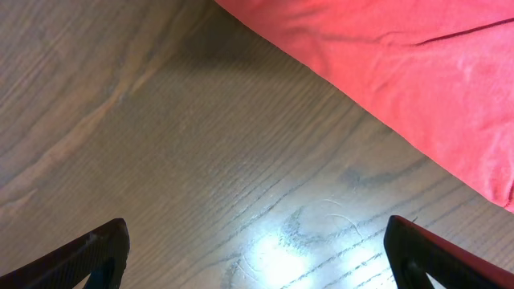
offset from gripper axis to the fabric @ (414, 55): right 5.1 inches, up 1.9 inches
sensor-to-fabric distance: 8.3 inches
